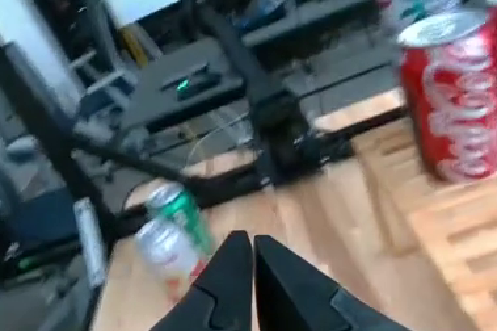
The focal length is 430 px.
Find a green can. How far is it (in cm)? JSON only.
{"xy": [169, 202], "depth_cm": 60.4}
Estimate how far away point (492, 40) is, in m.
0.281
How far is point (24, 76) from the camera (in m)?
0.656
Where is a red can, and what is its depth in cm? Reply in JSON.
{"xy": [453, 66], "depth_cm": 28.3}
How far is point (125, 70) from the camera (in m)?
2.927
